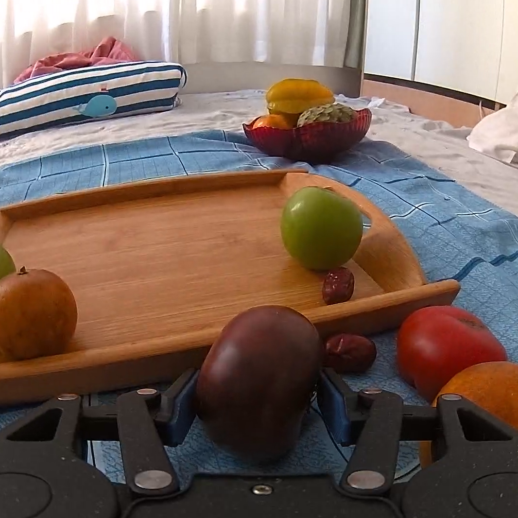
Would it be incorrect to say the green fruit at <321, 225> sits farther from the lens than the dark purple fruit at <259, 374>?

No.

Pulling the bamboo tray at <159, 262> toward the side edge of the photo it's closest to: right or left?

Left.

